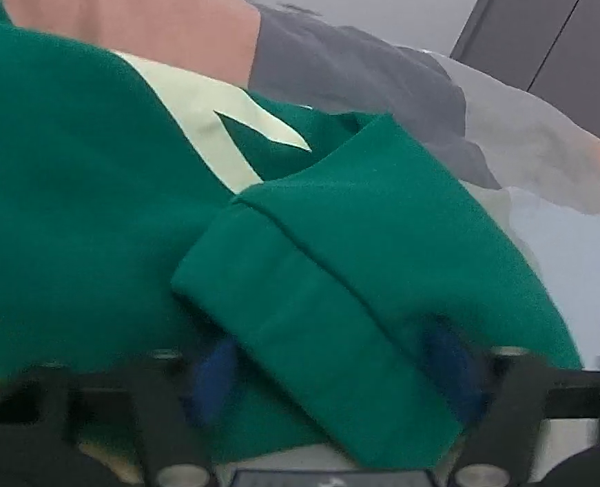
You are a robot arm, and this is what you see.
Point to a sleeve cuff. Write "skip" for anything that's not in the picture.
(326, 335)
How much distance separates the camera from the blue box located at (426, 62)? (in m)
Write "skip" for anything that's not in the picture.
skip
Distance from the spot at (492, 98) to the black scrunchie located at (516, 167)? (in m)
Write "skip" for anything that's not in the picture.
skip
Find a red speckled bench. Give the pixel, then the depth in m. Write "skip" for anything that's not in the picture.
skip
